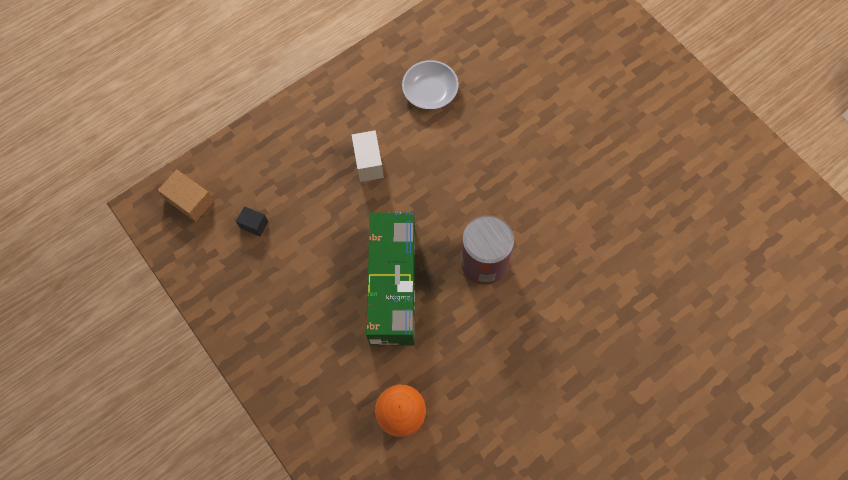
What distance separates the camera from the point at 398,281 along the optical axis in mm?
1144

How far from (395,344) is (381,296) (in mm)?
85

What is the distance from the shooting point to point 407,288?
1.140 meters

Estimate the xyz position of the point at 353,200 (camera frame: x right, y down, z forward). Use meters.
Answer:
(-0.115, -0.064, 1.265)

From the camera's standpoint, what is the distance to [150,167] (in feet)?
7.355

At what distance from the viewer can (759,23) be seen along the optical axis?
2380mm

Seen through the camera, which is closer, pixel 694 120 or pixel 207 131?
pixel 694 120

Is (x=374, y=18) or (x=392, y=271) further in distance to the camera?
(x=374, y=18)

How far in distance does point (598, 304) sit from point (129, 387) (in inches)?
53.09

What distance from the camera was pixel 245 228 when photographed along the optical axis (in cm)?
123.7

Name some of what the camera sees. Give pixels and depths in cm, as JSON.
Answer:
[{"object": "can", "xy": [486, 249], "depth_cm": 111.5}, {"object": "bowl", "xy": [430, 84], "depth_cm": 133.5}]

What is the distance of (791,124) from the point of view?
225.6 centimetres

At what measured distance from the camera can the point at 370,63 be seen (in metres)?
1.357

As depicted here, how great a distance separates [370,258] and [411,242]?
0.216ft

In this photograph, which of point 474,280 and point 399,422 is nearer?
point 399,422

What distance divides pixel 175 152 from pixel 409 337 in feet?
4.541

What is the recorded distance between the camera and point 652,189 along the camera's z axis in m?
1.263

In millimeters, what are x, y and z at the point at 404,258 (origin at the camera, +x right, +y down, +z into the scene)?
(-29, 27, 1157)
